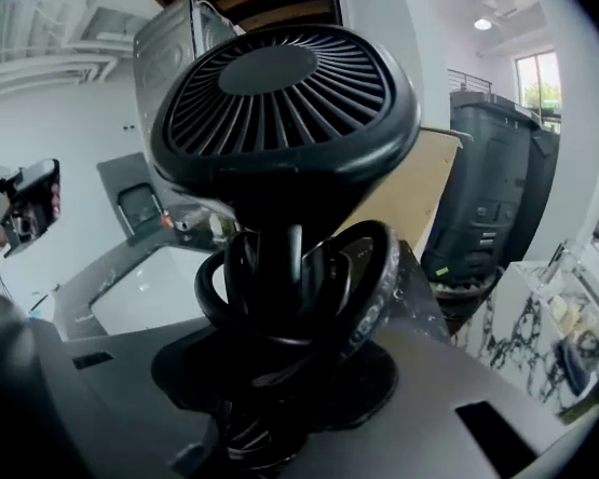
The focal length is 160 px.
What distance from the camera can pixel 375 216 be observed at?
37.0 centimetres

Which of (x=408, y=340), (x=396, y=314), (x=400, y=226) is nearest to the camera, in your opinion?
(x=408, y=340)

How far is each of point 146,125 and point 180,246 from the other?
81.3 centimetres

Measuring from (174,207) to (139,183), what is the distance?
142.5 centimetres

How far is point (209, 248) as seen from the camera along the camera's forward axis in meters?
0.42

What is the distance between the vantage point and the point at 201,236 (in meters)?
0.48

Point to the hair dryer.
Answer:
[283, 113]

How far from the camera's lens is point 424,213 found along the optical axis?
331 millimetres

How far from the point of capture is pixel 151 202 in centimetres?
159.1

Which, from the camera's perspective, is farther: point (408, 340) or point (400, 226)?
point (400, 226)

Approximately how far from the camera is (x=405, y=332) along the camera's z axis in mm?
203

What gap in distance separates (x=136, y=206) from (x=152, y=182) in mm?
420

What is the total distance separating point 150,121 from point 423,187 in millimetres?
1206

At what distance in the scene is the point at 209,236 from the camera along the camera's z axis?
47.5 centimetres

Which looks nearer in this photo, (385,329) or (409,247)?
(385,329)

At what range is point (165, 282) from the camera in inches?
16.53

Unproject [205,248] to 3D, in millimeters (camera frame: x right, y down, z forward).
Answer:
(-270, 30, 426)

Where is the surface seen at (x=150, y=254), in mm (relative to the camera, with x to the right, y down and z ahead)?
(-483, 57, 410)

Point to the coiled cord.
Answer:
[375, 274]
